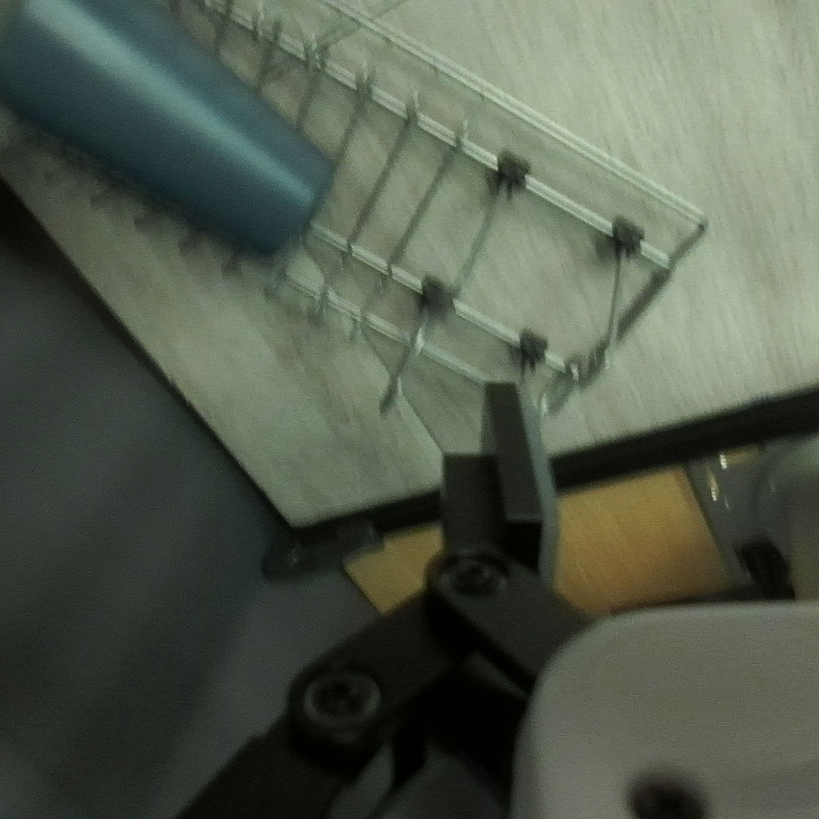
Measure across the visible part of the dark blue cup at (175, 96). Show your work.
Actual size: about 7.0 cm
Opposite edges: (125, 179), (204, 49)
Size in pixels = sqrt((204 - 125)^2 + (179 - 49)^2) = 152 px
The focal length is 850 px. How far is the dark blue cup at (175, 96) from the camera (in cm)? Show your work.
Depth = focal length * actual size / size in pixels = 850 * 7.0 / 152 = 39.1 cm
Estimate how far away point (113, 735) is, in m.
0.499
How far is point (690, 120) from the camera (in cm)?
41.4
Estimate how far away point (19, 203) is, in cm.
54.0
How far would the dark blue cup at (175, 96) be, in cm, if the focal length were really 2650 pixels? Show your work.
Depth = focal length * actual size / size in pixels = 2650 * 7.0 / 152 = 122.0 cm
